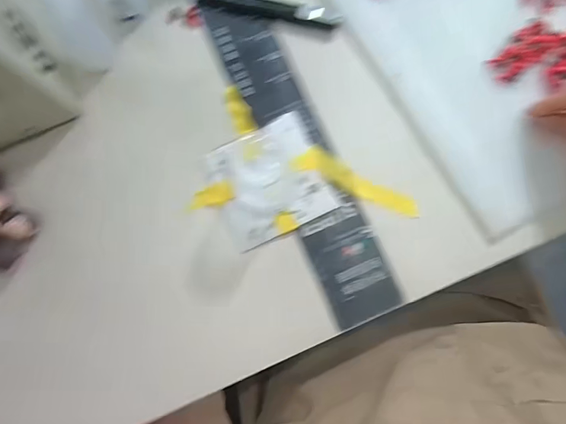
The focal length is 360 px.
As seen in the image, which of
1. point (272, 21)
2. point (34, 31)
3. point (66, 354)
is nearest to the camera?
point (34, 31)

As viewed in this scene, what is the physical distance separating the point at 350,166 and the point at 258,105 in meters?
0.097

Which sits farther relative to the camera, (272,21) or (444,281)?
(272,21)

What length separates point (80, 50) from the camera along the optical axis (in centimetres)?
30.9

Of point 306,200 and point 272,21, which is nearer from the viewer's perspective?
point 306,200

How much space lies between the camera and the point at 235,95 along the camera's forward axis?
318mm

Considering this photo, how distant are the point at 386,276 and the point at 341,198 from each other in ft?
0.241

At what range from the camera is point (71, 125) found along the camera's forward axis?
323 mm

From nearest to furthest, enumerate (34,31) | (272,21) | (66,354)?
(34,31), (272,21), (66,354)

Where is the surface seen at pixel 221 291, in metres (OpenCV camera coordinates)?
(-0.051, 0.066, 0.301)

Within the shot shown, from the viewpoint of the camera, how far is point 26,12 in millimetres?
276

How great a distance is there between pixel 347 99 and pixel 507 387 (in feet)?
0.781

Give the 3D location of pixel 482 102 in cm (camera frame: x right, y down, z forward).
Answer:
(16.7, -9.1, 30.1)

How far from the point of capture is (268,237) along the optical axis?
300 mm

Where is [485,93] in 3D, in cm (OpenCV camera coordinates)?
(16.9, -9.9, 30.2)

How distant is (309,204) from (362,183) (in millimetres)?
49

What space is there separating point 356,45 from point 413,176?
0.128 m

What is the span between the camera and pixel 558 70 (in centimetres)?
30.0

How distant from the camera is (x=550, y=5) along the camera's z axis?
310 millimetres

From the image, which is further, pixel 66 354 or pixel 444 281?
pixel 66 354

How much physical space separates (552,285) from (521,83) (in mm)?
862

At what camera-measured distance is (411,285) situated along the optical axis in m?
0.288

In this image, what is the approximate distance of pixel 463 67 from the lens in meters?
0.306
